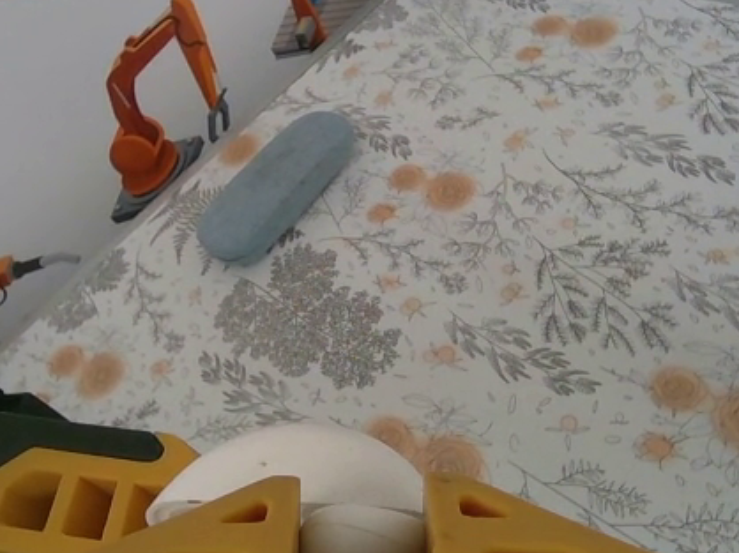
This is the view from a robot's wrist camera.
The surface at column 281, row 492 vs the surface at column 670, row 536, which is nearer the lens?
the surface at column 281, row 492
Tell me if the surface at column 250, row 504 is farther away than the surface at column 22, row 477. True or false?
false
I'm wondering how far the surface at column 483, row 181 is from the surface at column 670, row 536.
~281 mm
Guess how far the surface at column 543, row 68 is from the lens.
~593 mm
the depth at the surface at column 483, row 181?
~540 mm
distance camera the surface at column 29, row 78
~579 mm
